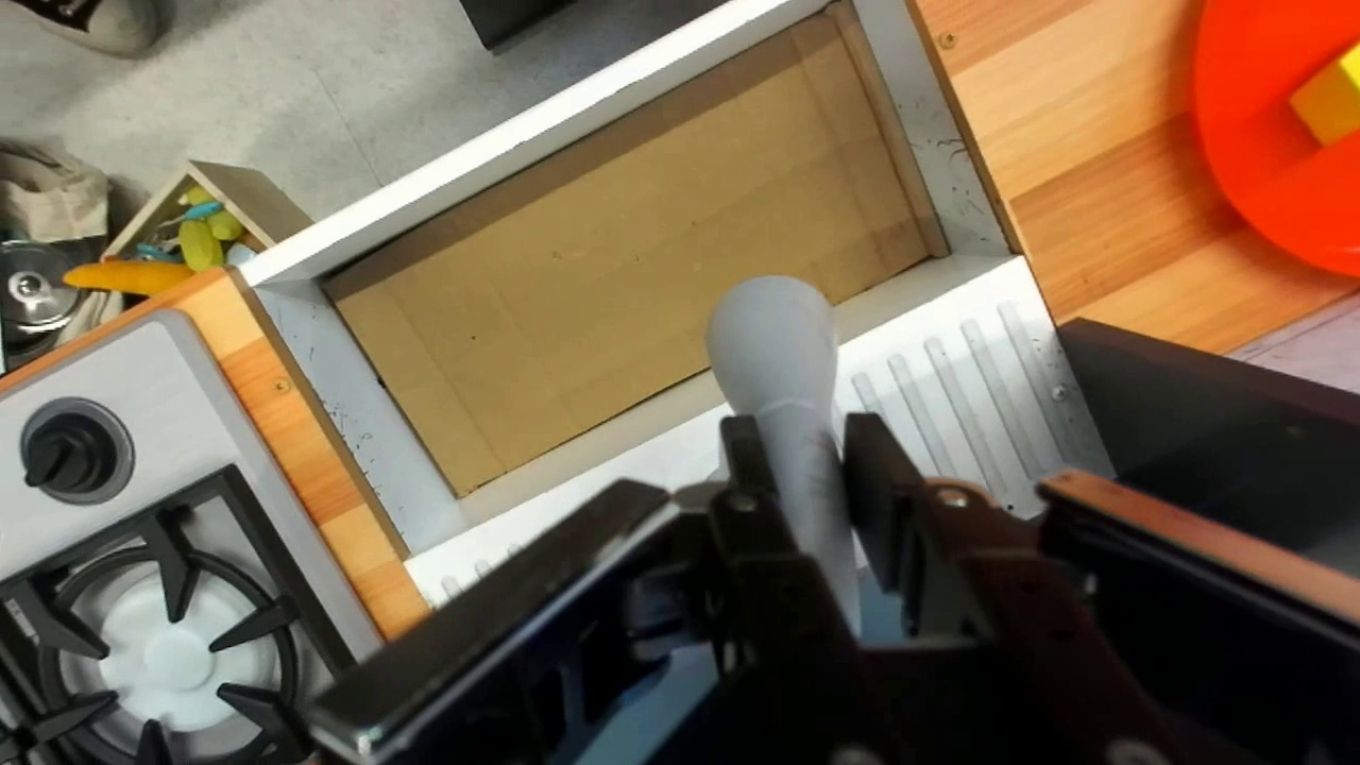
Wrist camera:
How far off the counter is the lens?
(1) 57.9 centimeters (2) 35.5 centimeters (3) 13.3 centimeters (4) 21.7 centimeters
(2) 35.5 centimeters
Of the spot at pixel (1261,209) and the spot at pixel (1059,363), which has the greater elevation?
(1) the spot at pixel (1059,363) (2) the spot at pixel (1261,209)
(2) the spot at pixel (1261,209)
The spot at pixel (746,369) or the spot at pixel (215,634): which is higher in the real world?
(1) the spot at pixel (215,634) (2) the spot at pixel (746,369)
(2) the spot at pixel (746,369)
